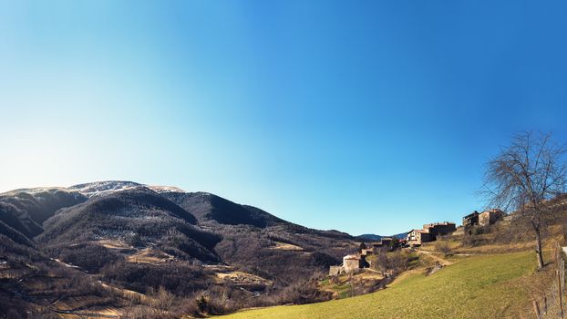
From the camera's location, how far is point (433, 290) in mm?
31094

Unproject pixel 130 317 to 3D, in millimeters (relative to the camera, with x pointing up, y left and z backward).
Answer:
(-25811, 24918, -59812)

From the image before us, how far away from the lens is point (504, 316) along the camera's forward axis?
799 inches

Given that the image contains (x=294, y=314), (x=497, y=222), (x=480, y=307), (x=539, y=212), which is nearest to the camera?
(x=480, y=307)

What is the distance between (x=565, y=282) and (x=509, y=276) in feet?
25.4

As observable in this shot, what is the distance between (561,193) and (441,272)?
18.3 meters

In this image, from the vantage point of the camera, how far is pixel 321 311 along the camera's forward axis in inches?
1336

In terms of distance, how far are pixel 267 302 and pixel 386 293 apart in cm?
3457

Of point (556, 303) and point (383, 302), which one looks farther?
point (383, 302)

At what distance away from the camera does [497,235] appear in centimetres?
6594

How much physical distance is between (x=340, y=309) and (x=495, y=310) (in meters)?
14.0

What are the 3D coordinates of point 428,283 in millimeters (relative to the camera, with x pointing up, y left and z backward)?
(-11872, -13872, -34969)

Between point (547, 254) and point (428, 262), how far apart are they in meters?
36.0

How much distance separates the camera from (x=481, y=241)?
70.1 metres

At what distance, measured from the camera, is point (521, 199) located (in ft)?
91.2

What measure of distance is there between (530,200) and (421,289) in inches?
472

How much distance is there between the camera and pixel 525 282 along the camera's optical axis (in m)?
25.7

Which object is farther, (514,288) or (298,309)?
(298,309)

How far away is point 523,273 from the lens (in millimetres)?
28406

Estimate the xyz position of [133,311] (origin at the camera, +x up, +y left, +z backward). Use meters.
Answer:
(-26.94, 26.62, -65.06)

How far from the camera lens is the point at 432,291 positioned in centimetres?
3080

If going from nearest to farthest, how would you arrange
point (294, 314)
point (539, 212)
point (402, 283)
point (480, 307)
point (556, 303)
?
1. point (556, 303)
2. point (480, 307)
3. point (539, 212)
4. point (294, 314)
5. point (402, 283)

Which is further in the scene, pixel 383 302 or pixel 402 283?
pixel 402 283
